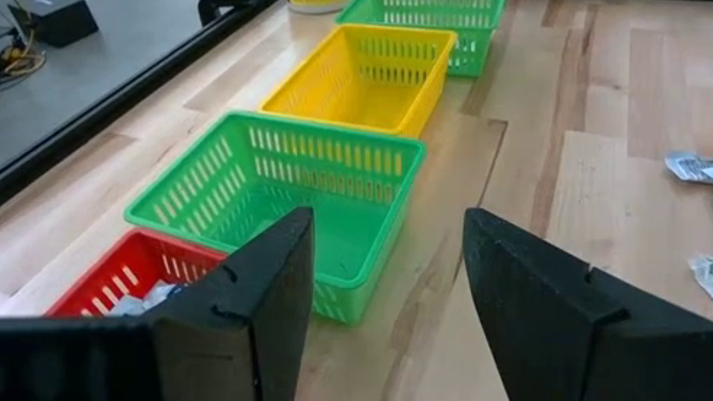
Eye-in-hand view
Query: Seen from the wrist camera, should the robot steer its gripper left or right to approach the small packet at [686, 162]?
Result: Right.
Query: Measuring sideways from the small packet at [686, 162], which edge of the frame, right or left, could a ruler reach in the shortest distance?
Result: Right.
